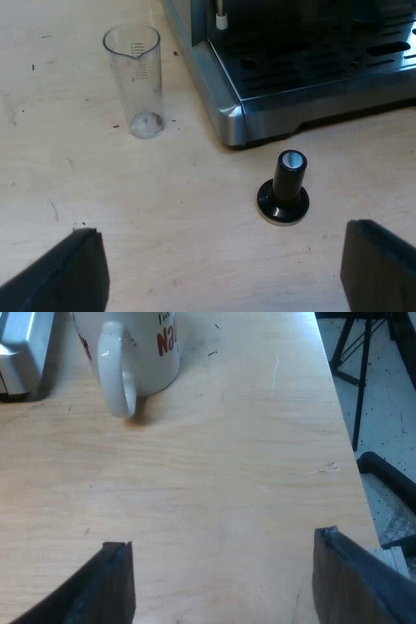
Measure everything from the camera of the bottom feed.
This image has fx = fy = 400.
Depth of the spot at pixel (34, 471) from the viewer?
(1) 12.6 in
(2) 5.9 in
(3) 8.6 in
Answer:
(1)
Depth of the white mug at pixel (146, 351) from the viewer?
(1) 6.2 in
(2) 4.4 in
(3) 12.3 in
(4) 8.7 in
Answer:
(3)
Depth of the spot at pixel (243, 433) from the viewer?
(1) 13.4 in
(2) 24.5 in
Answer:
(1)
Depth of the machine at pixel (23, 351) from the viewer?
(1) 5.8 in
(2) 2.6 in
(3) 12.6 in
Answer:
(3)
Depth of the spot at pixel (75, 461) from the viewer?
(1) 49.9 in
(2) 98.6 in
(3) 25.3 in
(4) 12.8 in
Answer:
(4)
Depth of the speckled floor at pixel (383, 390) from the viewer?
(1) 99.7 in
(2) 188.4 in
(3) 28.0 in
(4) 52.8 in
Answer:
(4)
